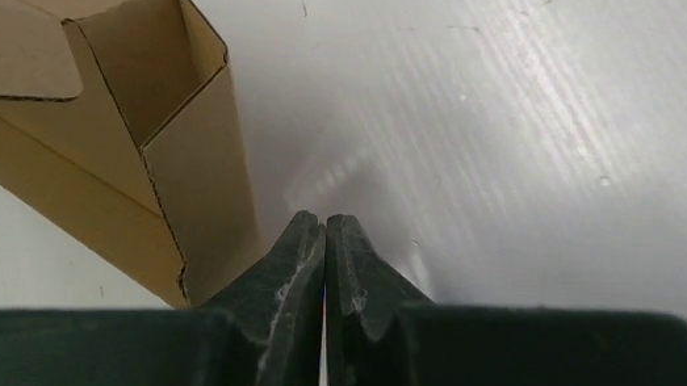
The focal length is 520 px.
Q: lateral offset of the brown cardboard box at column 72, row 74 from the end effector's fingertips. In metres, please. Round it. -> 0.05 metres left.
